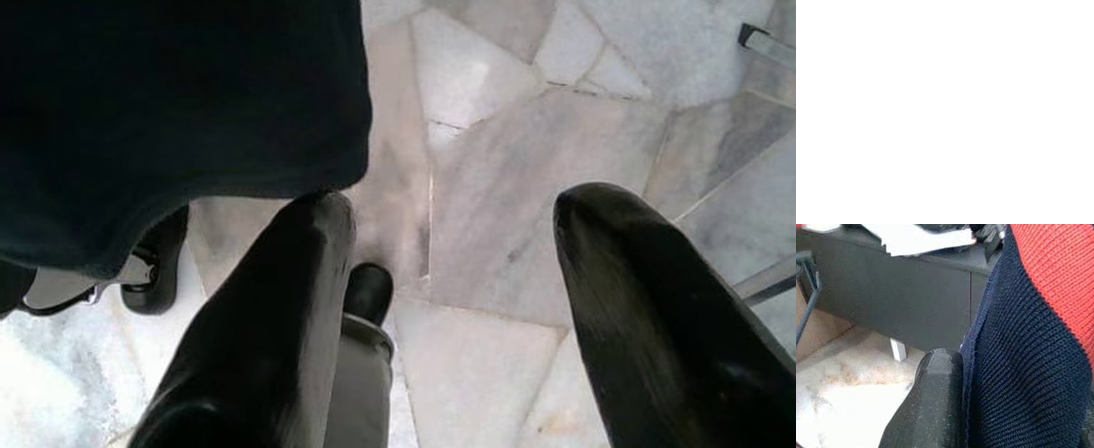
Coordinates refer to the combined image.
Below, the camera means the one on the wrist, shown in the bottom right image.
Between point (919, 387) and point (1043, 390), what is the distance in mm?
30

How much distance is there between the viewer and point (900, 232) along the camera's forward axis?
0.80m

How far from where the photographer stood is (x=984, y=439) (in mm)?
66

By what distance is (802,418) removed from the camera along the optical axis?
3.436ft

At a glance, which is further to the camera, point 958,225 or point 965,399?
point 958,225

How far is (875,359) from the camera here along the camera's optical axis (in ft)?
4.19

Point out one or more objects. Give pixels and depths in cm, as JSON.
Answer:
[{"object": "navy-and-red garment", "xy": [1043, 350], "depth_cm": 5.5}]

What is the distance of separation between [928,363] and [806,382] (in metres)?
1.24

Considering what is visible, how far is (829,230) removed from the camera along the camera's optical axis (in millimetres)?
956

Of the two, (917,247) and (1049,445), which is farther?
(917,247)

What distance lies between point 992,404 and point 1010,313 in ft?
0.07

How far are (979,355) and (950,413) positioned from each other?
16 millimetres

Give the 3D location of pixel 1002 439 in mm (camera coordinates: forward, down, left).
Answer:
(61, 23, -12)

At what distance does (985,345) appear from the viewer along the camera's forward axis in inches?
2.67

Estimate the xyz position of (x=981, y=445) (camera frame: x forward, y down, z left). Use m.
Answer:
(0.066, 0.025, -0.009)

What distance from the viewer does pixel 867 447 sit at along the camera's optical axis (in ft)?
3.06

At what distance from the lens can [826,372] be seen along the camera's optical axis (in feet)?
4.03

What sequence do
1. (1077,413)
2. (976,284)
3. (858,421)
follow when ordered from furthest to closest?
(858,421) → (976,284) → (1077,413)
